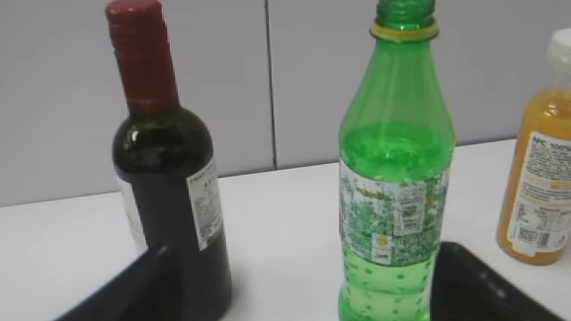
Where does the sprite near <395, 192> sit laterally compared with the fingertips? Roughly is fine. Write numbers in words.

Five centimetres right.

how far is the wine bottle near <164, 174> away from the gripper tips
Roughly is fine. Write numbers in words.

Seventeen centimetres.

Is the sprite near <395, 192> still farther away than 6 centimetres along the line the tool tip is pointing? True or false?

True.

